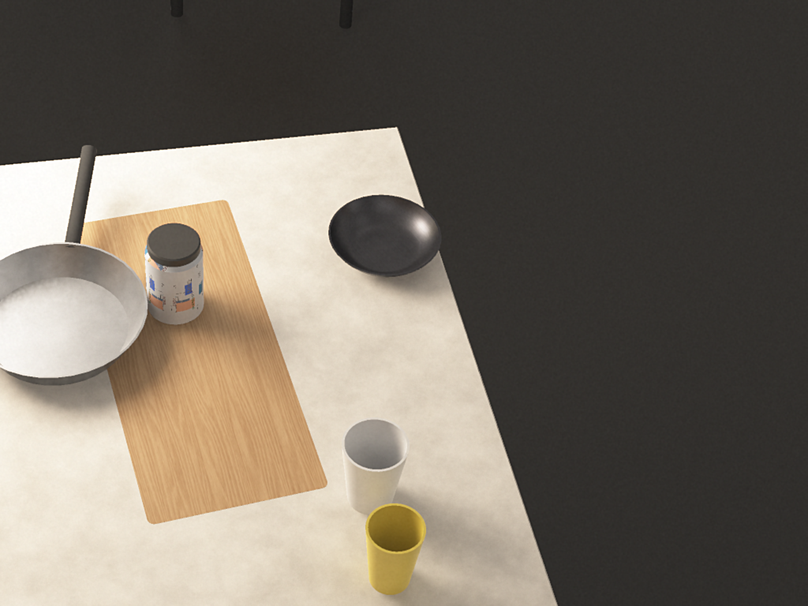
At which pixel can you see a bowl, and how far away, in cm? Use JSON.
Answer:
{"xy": [384, 235], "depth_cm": 243.5}

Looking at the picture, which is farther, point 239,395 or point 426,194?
point 426,194

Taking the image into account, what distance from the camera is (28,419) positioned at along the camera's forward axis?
85.42 inches

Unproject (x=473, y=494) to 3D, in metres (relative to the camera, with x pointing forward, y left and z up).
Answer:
(2.145, -0.088, -0.241)

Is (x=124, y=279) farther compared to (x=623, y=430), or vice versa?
(x=623, y=430)

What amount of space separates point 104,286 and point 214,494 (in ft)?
1.236

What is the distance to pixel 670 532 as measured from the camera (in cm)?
298.3

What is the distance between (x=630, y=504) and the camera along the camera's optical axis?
301.7cm

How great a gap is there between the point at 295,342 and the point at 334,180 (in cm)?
32.3

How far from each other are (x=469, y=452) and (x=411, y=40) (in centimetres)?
182.8

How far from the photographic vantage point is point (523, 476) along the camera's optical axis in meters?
3.041

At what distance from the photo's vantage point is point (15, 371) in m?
2.163

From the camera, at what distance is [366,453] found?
2115 mm

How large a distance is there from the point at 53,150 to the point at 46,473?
1516mm

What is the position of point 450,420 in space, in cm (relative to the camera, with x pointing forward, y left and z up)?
(222.3, -6.0, -15.3)

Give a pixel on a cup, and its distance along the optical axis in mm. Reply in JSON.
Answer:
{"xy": [373, 453], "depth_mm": 2116}

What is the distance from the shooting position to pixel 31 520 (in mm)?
2067

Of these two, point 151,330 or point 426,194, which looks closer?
point 151,330

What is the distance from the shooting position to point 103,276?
2.322 metres
